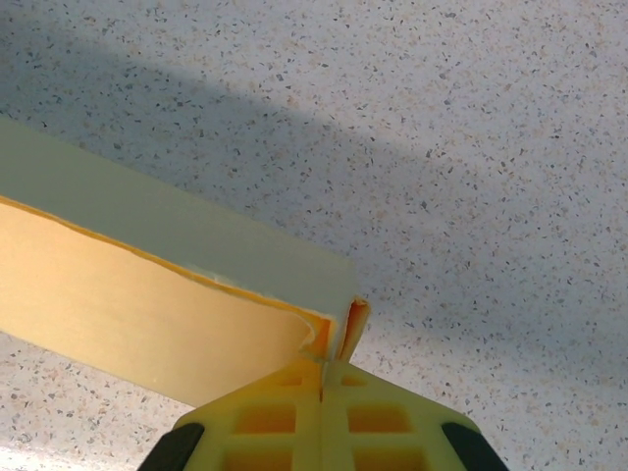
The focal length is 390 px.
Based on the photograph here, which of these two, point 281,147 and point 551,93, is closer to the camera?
point 281,147

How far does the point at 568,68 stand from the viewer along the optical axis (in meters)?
0.250

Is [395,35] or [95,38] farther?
[395,35]

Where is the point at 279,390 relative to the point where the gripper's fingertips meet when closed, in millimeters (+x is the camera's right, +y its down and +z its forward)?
(-9, -5, -17)

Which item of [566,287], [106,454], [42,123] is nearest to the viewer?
[106,454]

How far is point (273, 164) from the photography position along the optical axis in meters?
0.214

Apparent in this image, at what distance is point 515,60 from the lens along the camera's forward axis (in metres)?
0.246

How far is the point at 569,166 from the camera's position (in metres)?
0.239

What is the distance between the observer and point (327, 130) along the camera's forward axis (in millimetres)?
222

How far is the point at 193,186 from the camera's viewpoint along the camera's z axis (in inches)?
8.13

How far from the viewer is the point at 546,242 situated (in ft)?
0.751

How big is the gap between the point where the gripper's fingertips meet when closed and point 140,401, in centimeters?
13.6

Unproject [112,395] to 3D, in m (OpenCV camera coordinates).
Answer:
(-0.099, 0.076, 0.186)

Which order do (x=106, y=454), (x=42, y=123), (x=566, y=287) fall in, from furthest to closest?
(x=566, y=287), (x=42, y=123), (x=106, y=454)

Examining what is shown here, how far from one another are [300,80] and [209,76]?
0.171 ft

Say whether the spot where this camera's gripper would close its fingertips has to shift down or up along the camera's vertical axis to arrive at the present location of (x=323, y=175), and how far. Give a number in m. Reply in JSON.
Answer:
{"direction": "up", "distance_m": 0.071}

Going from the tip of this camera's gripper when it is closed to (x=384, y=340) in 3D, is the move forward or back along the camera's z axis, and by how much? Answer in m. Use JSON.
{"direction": "forward", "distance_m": 0.114}

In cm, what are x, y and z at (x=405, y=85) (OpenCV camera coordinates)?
(5.5, -9.3, 23.3)

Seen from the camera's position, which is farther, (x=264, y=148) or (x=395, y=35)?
(x=395, y=35)

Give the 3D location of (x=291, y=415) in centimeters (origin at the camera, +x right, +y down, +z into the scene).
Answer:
(-0.4, 3.2, 7.0)

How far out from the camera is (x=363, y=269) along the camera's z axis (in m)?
0.212

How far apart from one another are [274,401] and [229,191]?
0.154 metres

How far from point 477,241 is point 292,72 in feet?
0.481

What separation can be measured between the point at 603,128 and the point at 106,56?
0.307 m

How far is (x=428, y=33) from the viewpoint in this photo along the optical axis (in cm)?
24.1

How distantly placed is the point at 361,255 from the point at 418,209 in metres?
0.044

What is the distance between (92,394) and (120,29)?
0.197 metres
